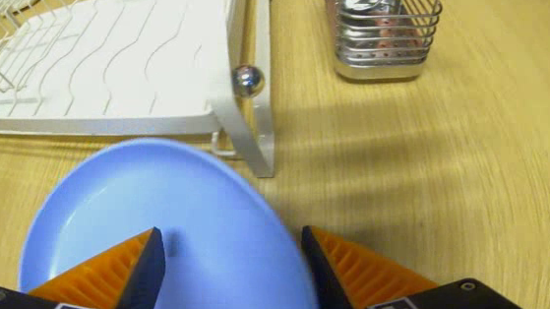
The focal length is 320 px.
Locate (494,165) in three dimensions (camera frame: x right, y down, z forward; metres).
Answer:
(0.152, 0.016, 0.186)

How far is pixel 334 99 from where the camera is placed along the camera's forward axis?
0.228 metres

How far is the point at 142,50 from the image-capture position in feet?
0.869

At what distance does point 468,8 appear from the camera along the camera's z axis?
9.95 inches

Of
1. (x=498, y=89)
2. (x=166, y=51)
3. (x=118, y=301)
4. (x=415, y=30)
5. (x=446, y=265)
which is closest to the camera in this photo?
(x=118, y=301)

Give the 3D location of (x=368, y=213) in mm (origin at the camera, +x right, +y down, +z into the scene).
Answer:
(56, 41, 186)

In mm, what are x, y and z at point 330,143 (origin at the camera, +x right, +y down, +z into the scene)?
(37, -8, 212)

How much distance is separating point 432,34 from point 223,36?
139 mm

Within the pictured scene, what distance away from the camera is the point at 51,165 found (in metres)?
0.219

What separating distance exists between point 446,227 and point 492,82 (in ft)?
0.469

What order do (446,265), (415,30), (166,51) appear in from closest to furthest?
(446,265), (415,30), (166,51)

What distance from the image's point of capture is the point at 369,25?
189mm

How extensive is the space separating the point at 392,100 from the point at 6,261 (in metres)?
0.331

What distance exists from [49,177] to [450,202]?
0.289m

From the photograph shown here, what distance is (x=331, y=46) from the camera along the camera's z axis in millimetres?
250

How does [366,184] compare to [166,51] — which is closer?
[366,184]

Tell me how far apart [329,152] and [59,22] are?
14.82 inches

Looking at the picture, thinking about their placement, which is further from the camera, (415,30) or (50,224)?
(415,30)

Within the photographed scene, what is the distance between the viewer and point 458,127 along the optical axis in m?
0.203

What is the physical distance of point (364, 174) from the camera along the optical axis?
0.198 meters

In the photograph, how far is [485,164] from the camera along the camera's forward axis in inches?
7.37

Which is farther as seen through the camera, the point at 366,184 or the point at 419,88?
the point at 419,88

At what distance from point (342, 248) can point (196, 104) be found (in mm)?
165
